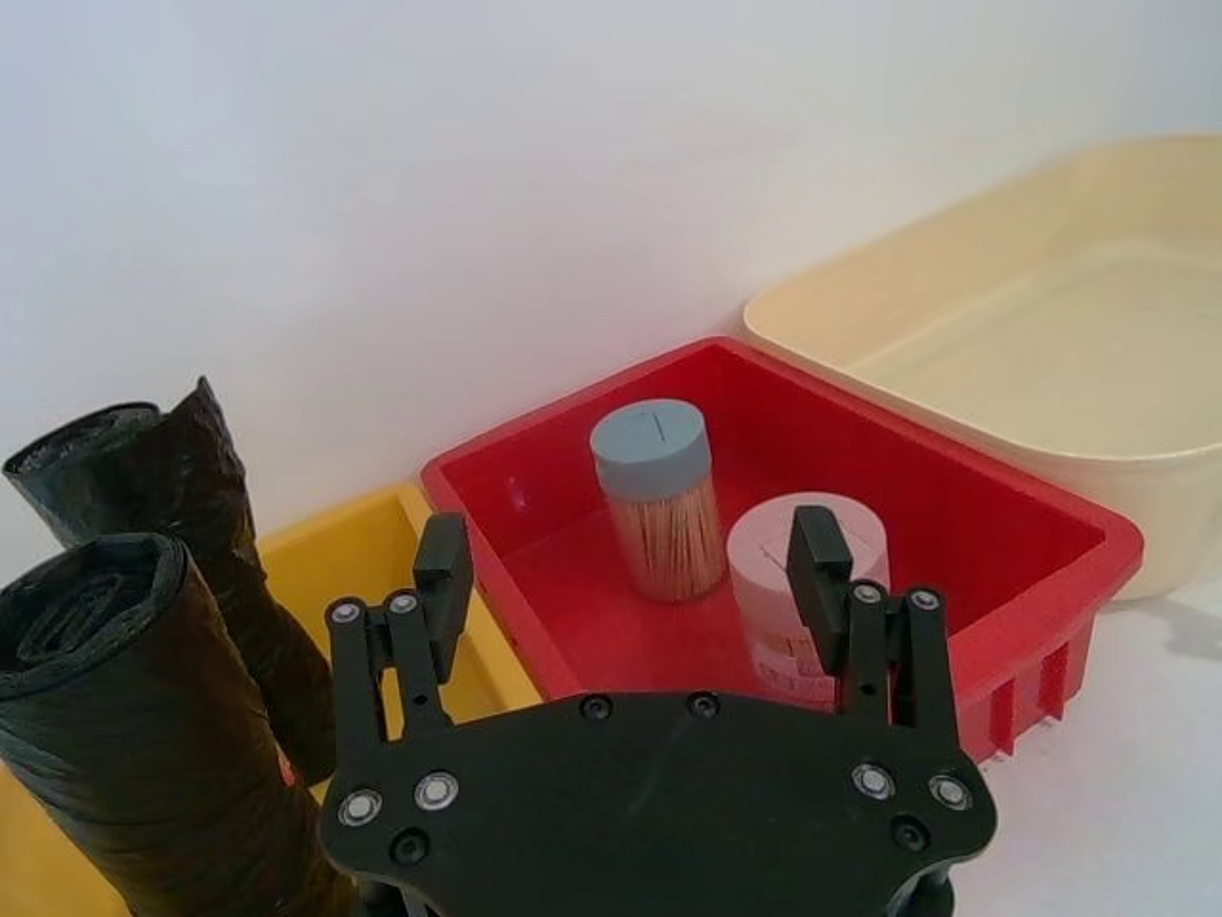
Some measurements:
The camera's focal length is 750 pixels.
Question: What's the grasp width for the blue-lidded jar? In mm, please. Format: JSON
Answer: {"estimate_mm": 45}

Question: I'm curious how long the blue-lidded jar is. In mm, please. Format: JSON
Answer: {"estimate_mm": 94}

Question: At what distance from the camera does the blue-lidded jar appear? In mm, please. Format: JSON
Answer: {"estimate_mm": 318}

